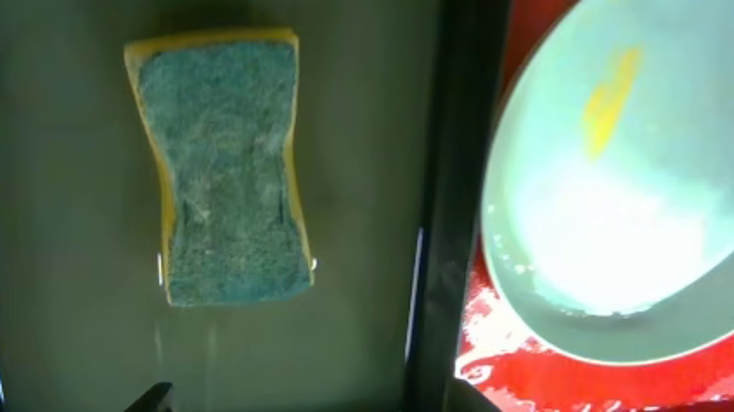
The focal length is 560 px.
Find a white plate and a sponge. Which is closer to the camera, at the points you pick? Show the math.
White plate: at (681, 142), depth ≈ 24.6 cm
Sponge: at (215, 78), depth ≈ 17.6 cm
Compare the depths: 17.6 < 24.6
Answer: sponge
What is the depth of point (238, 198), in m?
0.194
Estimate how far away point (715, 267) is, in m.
0.276
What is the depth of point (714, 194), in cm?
26.0
